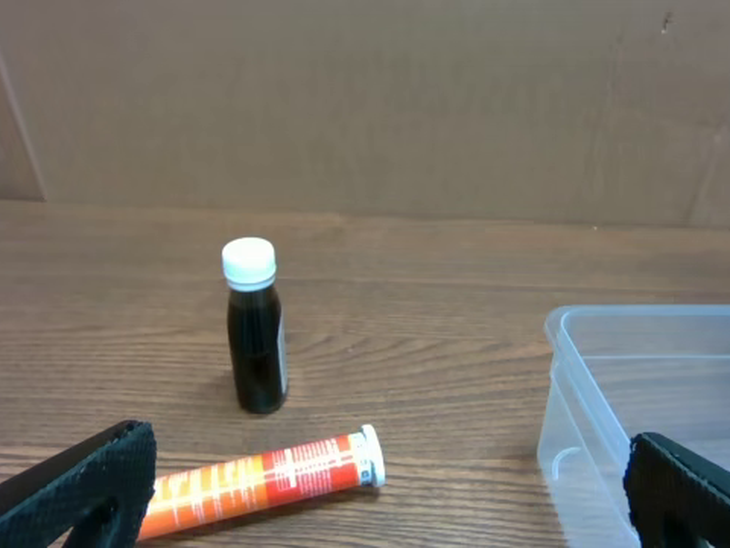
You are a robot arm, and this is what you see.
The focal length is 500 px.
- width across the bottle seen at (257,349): 3.1 centimeters.
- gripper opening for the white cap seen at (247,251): 2.9 centimeters.
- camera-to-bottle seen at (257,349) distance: 29.9 centimeters.
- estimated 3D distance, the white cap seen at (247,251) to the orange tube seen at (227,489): 12.7 centimeters.
